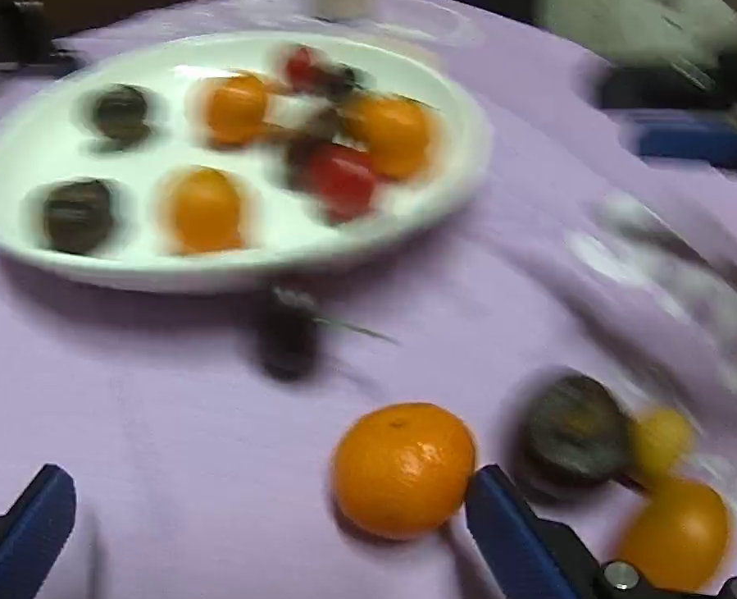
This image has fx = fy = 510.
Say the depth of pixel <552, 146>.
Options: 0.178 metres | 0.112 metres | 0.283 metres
0.283 metres
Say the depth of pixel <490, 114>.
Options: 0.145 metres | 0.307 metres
0.307 metres
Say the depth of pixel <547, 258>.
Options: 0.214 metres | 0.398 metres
0.214 metres
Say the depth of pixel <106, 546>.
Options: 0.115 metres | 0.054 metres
0.115 metres
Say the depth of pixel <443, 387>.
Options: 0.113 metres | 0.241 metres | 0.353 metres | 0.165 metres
0.165 metres
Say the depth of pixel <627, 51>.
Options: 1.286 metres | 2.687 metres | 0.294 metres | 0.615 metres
1.286 metres
